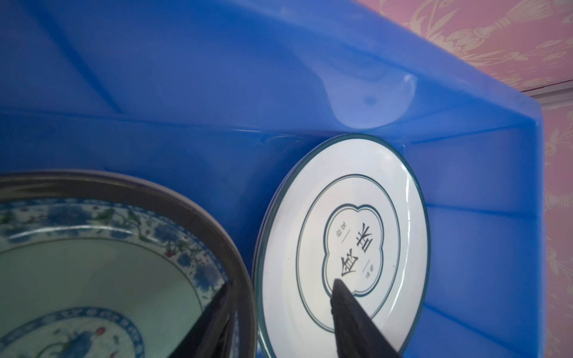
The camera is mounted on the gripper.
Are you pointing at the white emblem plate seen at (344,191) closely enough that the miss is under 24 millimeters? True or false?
false
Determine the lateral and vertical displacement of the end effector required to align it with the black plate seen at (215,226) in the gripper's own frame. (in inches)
1.3 inches left, then 0.9 inches up
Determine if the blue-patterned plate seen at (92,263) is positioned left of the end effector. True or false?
true
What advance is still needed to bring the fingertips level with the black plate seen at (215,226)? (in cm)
1.6 centimeters
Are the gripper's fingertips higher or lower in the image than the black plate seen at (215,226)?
lower
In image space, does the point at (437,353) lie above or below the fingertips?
below
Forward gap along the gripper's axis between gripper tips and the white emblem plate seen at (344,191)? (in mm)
71 millimeters
